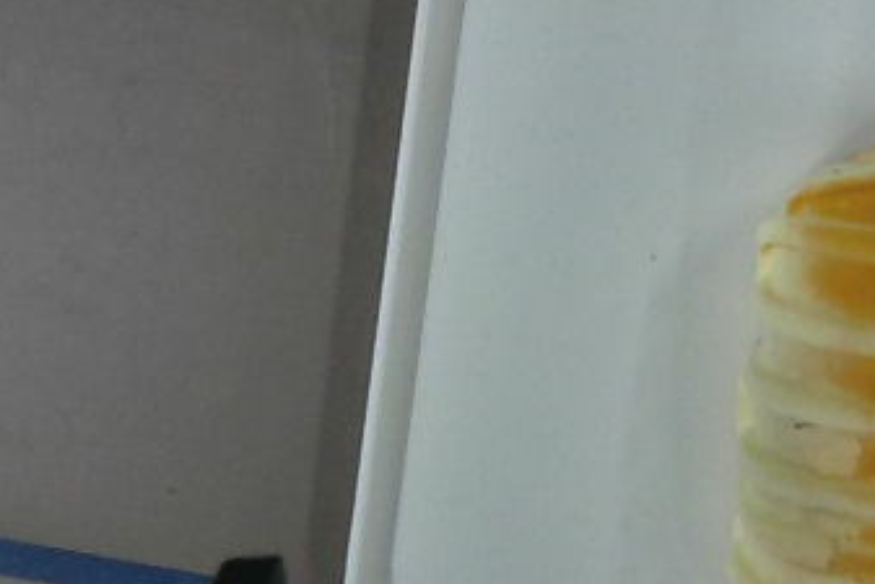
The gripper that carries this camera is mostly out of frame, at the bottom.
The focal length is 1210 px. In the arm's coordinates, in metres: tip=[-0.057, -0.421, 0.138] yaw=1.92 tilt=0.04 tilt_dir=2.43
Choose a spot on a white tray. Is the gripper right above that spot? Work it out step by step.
White tray: pixel (655, 37)
Where the gripper would land: (569, 325)
Gap right in the picture ≈ 0.022 m
Gap up in the picture ≈ 0.071 m
Picture right, in the arm's axes = (cos(yaw), sin(yaw)) = (cos(1.92), sin(1.92)) = (-0.342, 0.940)
Picture up, in the arm's axes = (-sin(yaw), cos(yaw)) = (-0.940, -0.342)
Move = gap right × picture right + gap up × picture up = 0.022 × (-0.342, 0.940) + 0.071 × (-0.940, -0.342) = (-0.074, -0.004) m
Goal = tip + move = (-0.057, -0.421) + (-0.074, -0.004) = (-0.131, -0.425) m
Distance to move = √((-0.074)² + (-0.004)²) = 0.074 m
Lined up (within 0.02 m)? 0.074 ≥ 0.02, so no
